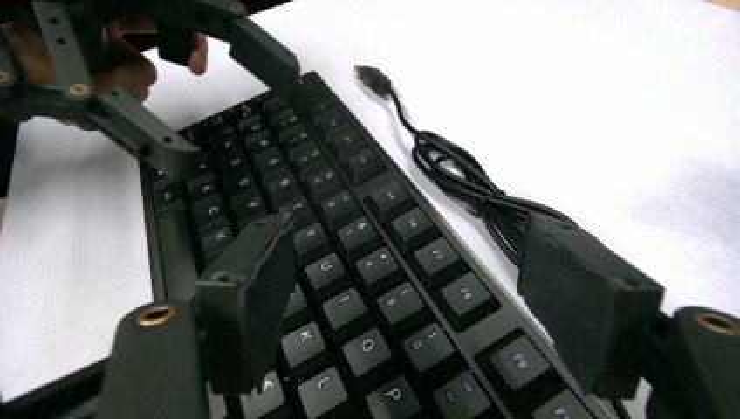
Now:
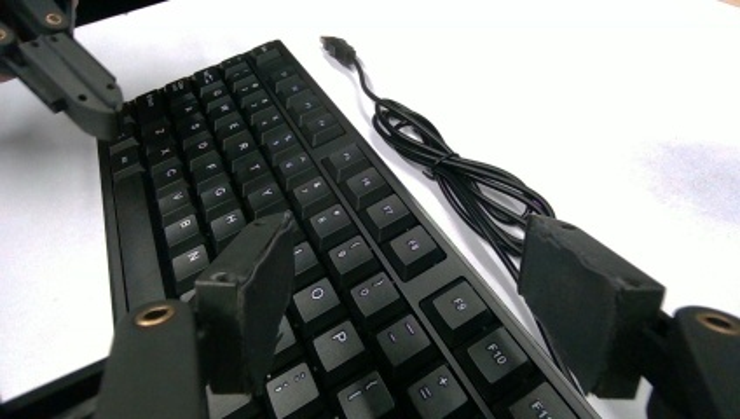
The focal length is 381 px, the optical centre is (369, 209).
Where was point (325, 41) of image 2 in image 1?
[360, 70]
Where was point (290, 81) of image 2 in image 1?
[328, 114]
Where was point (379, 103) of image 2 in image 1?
[418, 136]
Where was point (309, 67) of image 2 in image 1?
[344, 97]
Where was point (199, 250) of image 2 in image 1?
hidden
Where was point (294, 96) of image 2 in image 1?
[332, 131]
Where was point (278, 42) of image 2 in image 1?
[314, 74]
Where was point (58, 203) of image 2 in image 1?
[102, 237]
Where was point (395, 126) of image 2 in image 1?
[435, 160]
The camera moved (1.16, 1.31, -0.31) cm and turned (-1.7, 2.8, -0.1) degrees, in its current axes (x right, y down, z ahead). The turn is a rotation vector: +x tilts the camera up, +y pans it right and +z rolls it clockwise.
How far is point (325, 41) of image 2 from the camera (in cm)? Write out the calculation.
Same point in image 1: (360, 70)
Lens distortion: small
With the camera's turn undone = (360, 70) rotated by (1.7, -2.8, 0.1) degrees = (341, 57)
Disparity in x = 341 − 325 = 16 px
Pixels from centre = 341 − 369 = -28 px
Depth = (focal length × move right − pixels from centre × move ahead) / disparity = (381 × 1.16 − (-28) × (-0.31)) / 16 = (441.96 − 8.68) / 16 = 433.28 / 16 = 27.1 cm
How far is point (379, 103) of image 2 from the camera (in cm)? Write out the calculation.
Same point in image 1: (418, 136)
Lens distortion: small
With the camera's turn undone = (418, 136) rotated by (1.7, -2.8, 0.1) degrees = (400, 125)
Disparity in y = 125 − 103 = 22 px
Pixels from centre = 125 − 209 = -84 px
Depth = (focal length × move down − pixels from centre × move ahead) / disparity = (381 × 1.31 − (-84) × (-0.31)) / 22 = (499.11 − 26.04) / 22 = 473.07 / 22 = 21.5 cm
